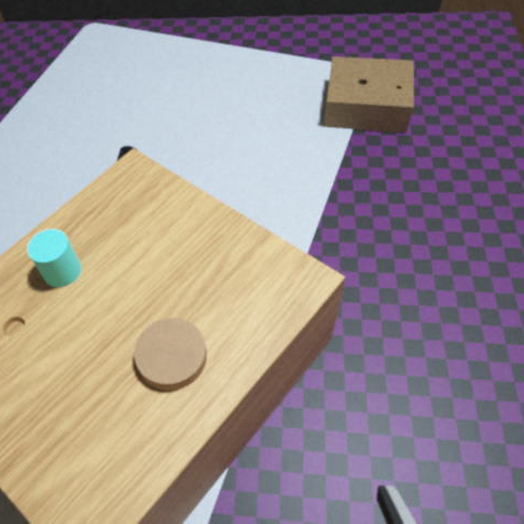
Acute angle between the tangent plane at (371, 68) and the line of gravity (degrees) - 90°
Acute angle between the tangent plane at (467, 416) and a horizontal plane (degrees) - 0°
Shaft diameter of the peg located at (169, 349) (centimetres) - 3 cm
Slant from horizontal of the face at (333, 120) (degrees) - 90°
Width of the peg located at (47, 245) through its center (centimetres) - 2 cm
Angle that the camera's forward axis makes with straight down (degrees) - 34°
